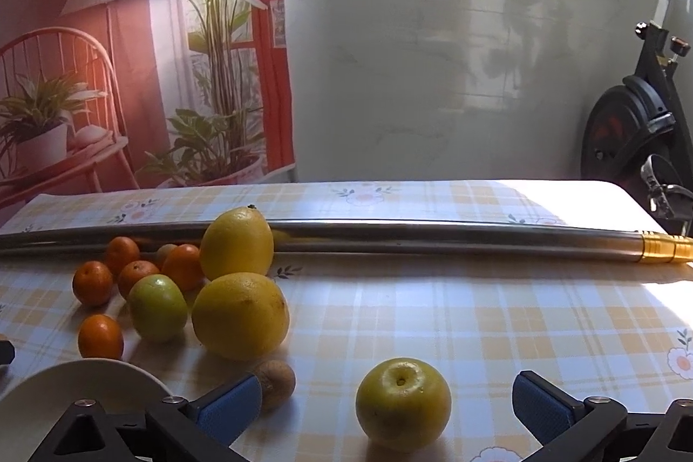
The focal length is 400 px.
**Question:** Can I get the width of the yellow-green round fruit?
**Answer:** About 4.6 cm.

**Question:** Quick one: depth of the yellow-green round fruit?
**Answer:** About 17.8 cm.

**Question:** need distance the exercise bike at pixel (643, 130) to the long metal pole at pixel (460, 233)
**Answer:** About 84.5 cm.

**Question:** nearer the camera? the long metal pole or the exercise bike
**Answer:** The long metal pole.

